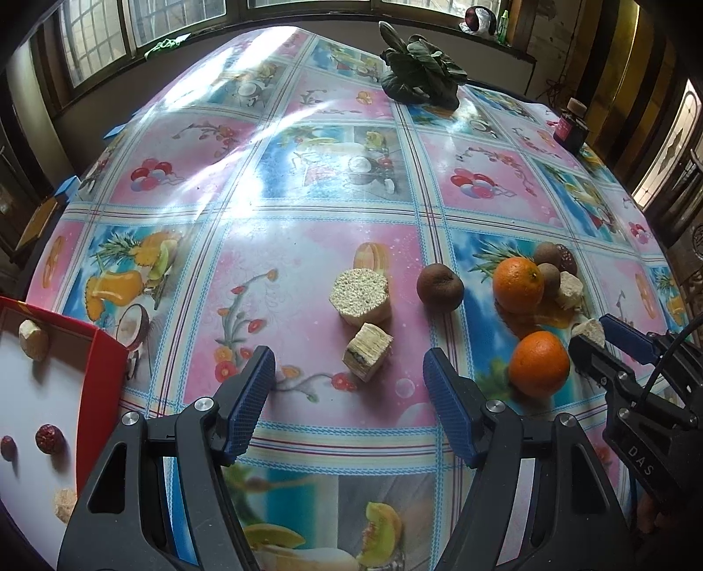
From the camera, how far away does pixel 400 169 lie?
0.672ft

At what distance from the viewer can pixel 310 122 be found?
0.813 feet

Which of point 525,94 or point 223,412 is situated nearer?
point 223,412

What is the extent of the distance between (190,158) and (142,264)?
0.119m

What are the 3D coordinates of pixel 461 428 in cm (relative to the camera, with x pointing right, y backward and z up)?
(3.6, -7.2, -4.4)

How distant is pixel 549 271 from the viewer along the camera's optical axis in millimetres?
136

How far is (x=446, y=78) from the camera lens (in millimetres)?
285

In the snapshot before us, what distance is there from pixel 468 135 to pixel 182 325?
330 millimetres

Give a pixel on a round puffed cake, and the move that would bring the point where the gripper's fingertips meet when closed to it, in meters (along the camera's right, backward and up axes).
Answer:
(361,297), offset (0.007, 0.005, 0.030)

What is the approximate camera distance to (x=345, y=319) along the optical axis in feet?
0.426

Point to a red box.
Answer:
[103,378]

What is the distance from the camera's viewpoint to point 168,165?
7.76 inches

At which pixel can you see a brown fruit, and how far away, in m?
(440,288), 0.127 m

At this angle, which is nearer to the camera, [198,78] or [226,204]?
[226,204]

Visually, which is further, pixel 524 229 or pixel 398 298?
pixel 524 229

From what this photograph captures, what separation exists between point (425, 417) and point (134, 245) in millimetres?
228

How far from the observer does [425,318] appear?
139mm

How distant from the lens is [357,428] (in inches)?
4.34

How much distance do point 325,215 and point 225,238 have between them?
69 millimetres

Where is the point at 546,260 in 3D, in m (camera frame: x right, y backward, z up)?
(0.133, -0.146, 0.018)
